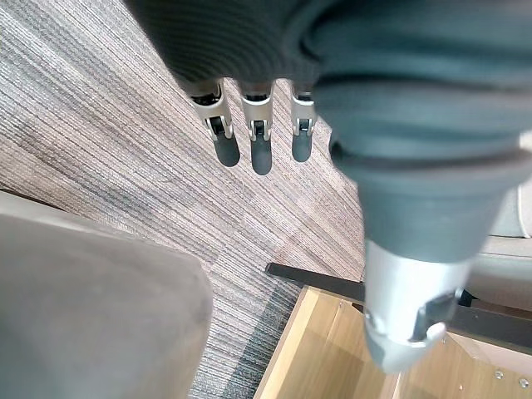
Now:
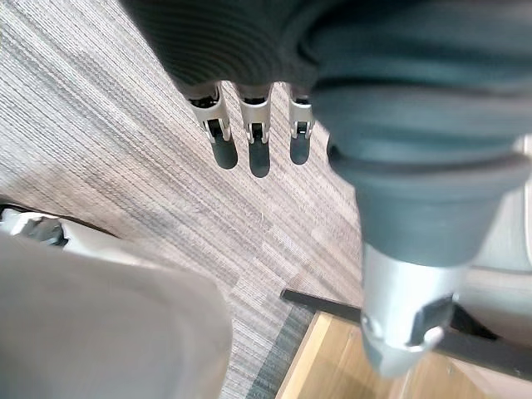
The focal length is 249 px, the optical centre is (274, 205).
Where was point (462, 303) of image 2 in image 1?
hidden
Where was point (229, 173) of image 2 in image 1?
[201, 135]
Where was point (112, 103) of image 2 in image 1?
[47, 45]
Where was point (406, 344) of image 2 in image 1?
on the gripper
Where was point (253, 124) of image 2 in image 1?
on the gripper
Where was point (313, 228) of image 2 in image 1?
[299, 197]
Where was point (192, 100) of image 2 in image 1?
on the gripper
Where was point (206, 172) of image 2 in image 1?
[173, 134]
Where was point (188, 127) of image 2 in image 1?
[147, 78]
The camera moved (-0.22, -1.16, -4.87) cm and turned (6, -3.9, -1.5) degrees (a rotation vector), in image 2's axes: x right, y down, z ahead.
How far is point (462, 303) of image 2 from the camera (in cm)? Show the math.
In image 1: hidden, so can't triangulate
Depth by eye ≈ 56.9 cm
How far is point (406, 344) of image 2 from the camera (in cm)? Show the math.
In image 1: it moves with the camera, so can't triangulate
Depth by eye ≈ 5.9 cm
